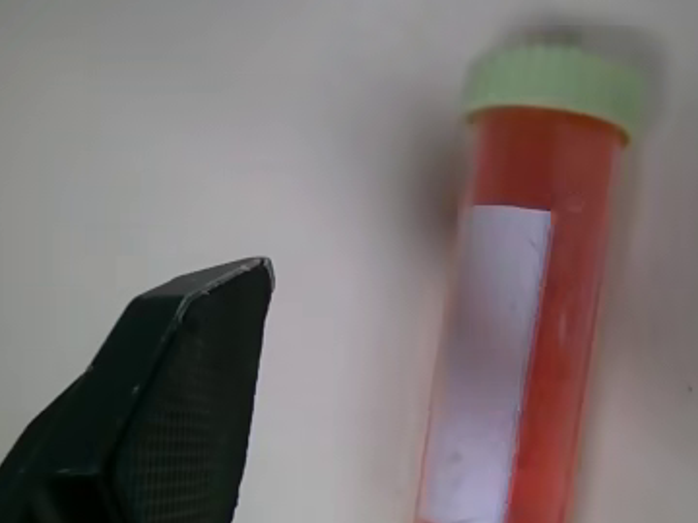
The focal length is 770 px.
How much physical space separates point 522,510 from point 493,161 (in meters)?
0.059

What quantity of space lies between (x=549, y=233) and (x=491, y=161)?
1.6 centimetres

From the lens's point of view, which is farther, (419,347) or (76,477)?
(419,347)

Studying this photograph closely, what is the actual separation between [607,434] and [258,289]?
0.257ft

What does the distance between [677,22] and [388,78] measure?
0.059 meters

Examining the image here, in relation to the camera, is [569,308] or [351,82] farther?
[351,82]

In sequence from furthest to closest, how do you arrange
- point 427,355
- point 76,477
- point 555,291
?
point 427,355 > point 555,291 > point 76,477

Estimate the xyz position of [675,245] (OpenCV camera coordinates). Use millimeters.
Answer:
(62, -3, 141)

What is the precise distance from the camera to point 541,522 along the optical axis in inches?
5.03

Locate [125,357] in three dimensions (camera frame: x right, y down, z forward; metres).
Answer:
(-0.020, 0.009, 0.073)

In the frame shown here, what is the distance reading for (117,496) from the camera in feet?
0.211

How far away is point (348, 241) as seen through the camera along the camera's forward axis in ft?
0.522

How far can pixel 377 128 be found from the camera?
0.524 ft

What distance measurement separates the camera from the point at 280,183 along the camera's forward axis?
0.164 meters

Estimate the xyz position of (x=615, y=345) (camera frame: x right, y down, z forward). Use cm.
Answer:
(5.1, 1.6, 14.3)

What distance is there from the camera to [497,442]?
12.7 centimetres

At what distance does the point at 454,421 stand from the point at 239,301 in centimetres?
5.3

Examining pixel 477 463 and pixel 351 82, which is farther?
pixel 351 82

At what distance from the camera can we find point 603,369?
0.470ft

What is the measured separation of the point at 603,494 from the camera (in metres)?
0.141

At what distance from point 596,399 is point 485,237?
4.1 cm

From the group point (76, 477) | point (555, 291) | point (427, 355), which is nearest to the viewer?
point (76, 477)

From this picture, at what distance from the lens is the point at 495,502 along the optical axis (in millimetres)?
127
